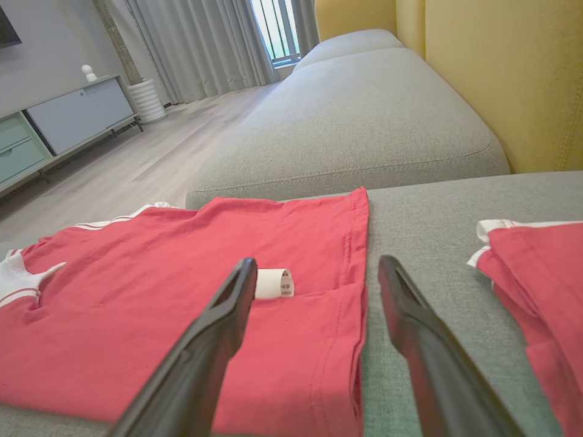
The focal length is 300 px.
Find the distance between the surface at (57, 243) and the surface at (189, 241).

18.9 centimetres

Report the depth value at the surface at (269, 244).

25.8 centimetres

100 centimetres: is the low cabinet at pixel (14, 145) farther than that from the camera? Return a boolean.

true

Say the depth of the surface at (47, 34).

246.6 centimetres

